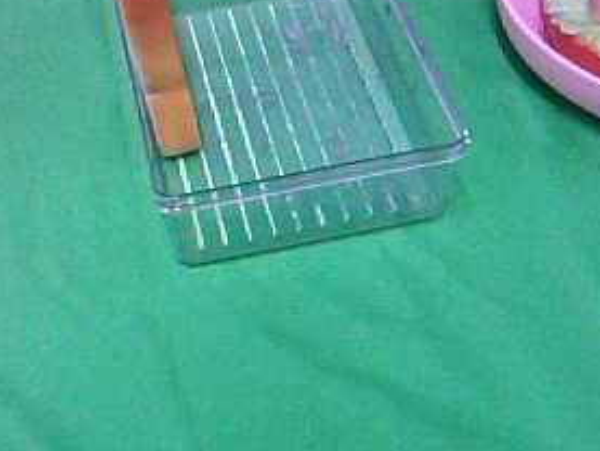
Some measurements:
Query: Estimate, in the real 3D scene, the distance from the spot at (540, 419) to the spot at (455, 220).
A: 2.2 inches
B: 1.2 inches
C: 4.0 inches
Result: C
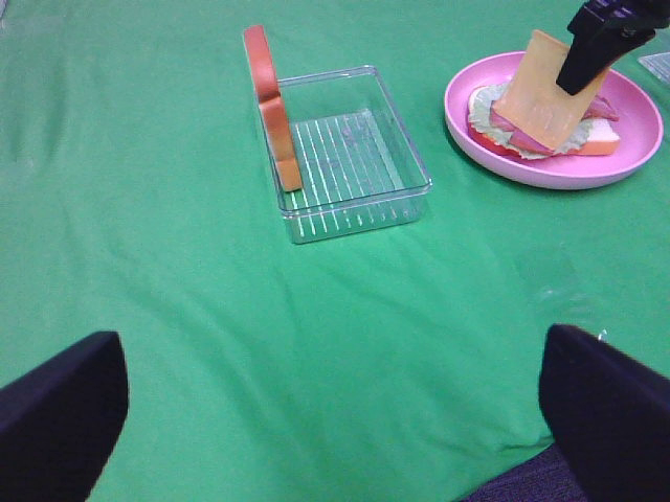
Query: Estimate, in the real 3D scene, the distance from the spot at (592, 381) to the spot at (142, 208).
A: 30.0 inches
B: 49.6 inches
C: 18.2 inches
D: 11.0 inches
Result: C
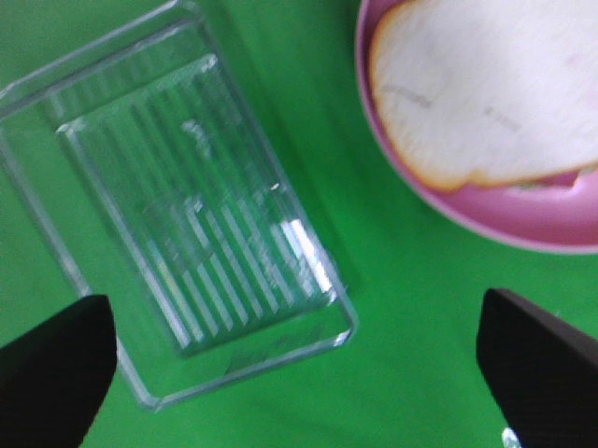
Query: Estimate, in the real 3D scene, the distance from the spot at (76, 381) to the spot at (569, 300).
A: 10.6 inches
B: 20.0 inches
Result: A
